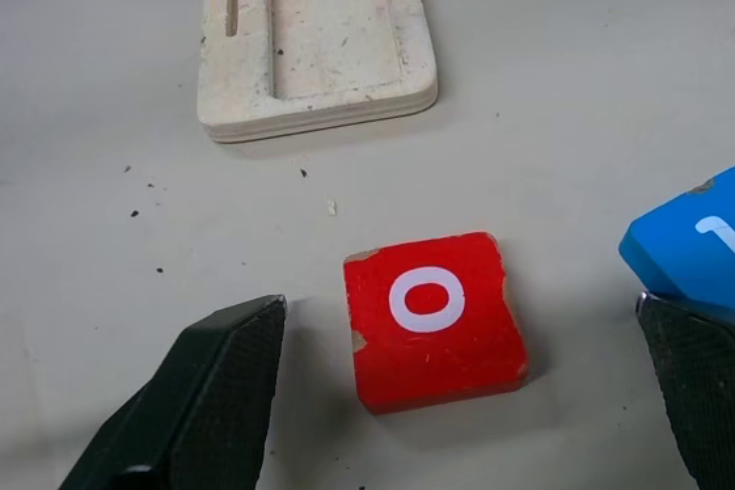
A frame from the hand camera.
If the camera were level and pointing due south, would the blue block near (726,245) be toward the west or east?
west

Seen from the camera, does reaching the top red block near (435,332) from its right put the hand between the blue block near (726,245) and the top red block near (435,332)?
yes

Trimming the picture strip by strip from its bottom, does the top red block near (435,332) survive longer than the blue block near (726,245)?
no

